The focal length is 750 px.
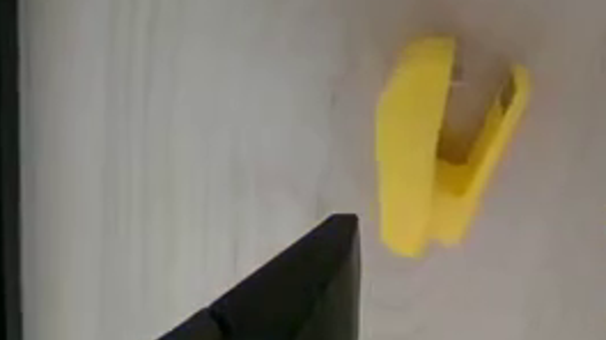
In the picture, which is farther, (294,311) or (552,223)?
(552,223)

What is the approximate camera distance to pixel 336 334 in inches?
3.52

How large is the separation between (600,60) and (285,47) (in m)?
0.058

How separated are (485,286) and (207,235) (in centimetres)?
5.9

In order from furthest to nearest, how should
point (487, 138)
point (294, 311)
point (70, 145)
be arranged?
point (70, 145)
point (487, 138)
point (294, 311)

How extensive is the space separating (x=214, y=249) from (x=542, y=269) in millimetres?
68

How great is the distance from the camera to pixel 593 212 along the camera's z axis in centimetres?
14.2

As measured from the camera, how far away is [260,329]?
74 mm

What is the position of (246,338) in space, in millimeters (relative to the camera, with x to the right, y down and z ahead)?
(-5, 16, 73)

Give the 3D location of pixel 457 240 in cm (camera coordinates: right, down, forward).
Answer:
(3.0, 1.3, 14.2)

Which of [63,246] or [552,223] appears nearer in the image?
[552,223]

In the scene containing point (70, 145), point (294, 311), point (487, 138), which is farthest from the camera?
point (70, 145)

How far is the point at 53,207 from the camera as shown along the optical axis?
163 mm

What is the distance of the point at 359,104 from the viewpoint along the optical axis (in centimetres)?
14.1

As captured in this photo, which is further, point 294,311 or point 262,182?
point 262,182

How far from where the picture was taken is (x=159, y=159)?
15.4cm

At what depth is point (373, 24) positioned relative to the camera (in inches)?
5.25

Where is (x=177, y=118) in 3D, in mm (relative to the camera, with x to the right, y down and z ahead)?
(-23, -10, 149)

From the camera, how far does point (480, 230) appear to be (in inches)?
5.85

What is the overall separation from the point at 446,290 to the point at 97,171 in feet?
0.247

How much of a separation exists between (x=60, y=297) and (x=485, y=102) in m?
0.102

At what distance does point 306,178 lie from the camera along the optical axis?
0.492 ft
